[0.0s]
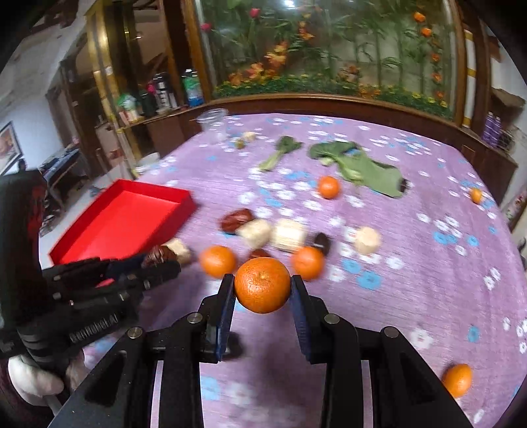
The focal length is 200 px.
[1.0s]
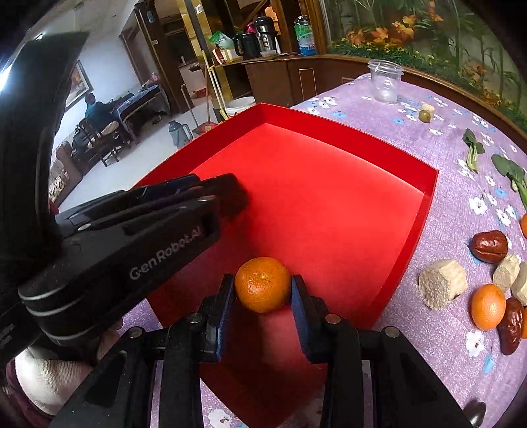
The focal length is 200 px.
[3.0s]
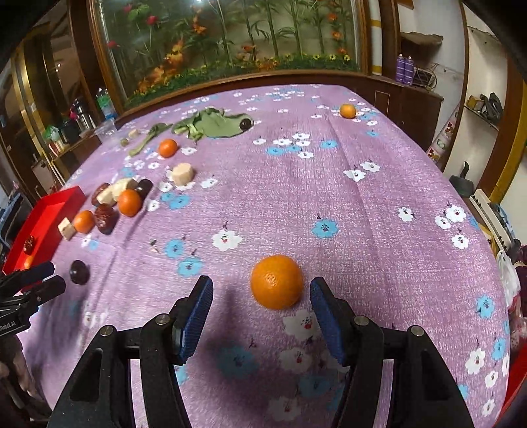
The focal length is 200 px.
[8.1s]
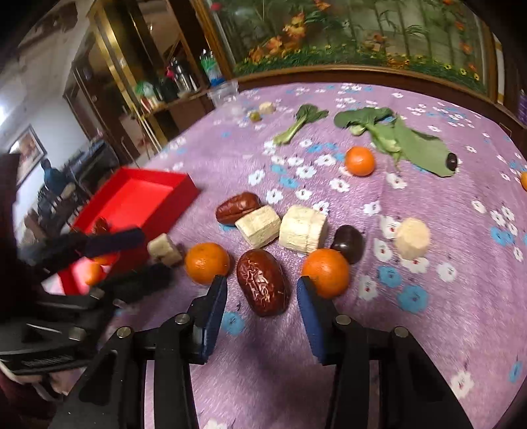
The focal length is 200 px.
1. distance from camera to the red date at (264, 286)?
12.6 cm
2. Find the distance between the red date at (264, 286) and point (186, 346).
6.8 cm
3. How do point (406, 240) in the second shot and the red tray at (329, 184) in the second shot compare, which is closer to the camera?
point (406, 240) in the second shot
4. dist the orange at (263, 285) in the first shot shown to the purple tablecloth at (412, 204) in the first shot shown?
28.8 cm
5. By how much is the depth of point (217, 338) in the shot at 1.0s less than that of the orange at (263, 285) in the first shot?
3.5 cm
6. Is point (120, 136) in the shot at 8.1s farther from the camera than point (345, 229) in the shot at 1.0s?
yes
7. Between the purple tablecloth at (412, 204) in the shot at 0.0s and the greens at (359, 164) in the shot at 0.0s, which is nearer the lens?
the purple tablecloth
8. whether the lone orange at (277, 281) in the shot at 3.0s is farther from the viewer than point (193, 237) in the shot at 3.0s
no
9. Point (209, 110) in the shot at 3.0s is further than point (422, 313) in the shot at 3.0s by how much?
30.4 cm
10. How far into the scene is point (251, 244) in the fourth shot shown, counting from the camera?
16.4 cm
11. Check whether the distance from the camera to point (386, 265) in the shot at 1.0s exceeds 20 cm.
no
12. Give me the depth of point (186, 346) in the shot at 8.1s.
6.5 cm
